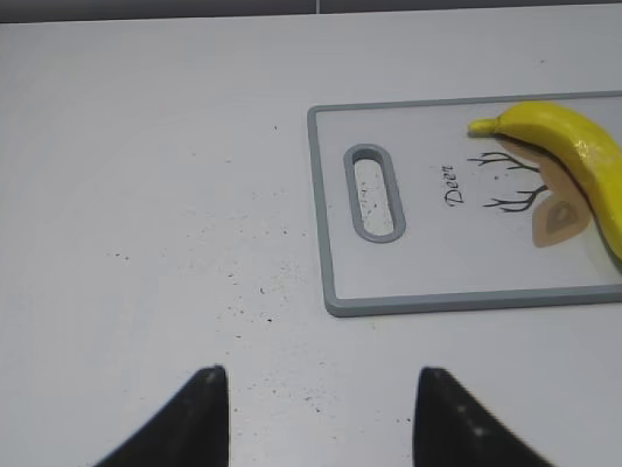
Q: From the jaws, how far left or right is the board seen at <332, 264>? Use a full sentence.
A: The TCP must translate sideways to align with the board seen at <332, 264>, by 1 centimeter right.
Q: Distance the end effector must still advance to draw level with the board seen at <332, 264>? Use a full sentence.
A: The fingertips would draw level with the board seen at <332, 264> after a forward move of 28 centimeters.
Q: Report fingertip-to-banana seen at <588, 171> range. Use a full sentence.
A: The separation between the fingertips and the banana seen at <588, 171> measures 38 centimeters.
